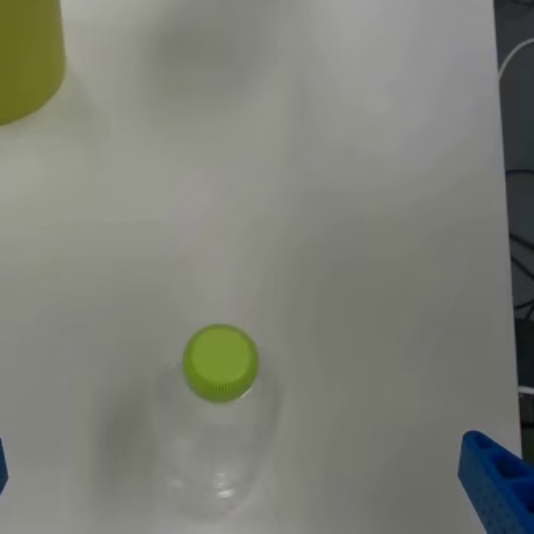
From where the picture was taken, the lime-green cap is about 251 mm away.
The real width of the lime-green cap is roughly 30 mm.
